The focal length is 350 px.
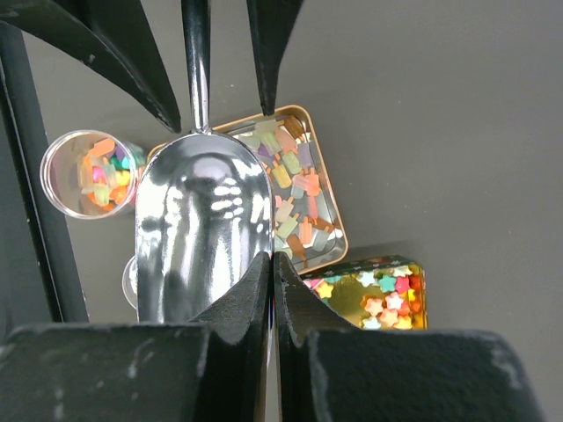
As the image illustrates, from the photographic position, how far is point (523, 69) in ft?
1.486

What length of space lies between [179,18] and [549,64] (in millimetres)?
484

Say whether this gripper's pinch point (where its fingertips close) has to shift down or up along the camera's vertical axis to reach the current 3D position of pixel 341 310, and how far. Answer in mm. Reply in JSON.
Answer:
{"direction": "down", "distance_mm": 105}

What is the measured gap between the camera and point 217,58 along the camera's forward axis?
0.414 metres

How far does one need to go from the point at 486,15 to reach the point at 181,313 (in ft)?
1.711

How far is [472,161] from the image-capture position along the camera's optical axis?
45.7cm

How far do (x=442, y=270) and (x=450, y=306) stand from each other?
53 millimetres

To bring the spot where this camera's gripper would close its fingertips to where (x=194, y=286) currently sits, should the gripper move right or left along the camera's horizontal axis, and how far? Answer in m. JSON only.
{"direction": "left", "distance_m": 0.034}

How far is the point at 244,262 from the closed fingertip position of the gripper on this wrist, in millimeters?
13

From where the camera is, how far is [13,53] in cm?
39.4

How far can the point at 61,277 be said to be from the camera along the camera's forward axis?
0.425m

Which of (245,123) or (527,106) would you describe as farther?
(527,106)

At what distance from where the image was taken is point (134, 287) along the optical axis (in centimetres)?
42.2

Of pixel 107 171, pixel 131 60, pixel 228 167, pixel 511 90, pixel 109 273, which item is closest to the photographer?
pixel 131 60

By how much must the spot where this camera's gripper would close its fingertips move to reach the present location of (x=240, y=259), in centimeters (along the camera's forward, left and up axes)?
(0.3, 1.4, 0.0)

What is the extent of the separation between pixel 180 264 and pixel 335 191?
318 millimetres

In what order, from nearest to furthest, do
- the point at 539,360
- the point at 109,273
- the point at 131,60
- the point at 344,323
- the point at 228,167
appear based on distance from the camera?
the point at 344,323, the point at 131,60, the point at 228,167, the point at 109,273, the point at 539,360

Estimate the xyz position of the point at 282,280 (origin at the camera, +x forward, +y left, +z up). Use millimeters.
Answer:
(108, 0, -21)

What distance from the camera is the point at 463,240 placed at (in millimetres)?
466

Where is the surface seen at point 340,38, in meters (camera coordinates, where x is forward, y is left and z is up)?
(0.426, -0.074, 0.219)

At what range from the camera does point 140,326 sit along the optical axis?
0.114 ft

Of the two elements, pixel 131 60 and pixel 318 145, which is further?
pixel 318 145

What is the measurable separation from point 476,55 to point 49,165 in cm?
51.4

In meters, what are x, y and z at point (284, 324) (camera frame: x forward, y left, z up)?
(0.076, -0.001, -0.025)

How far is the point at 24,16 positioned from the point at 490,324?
1.877 feet

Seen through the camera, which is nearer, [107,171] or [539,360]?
[107,171]

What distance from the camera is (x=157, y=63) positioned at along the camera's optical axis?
15.5cm
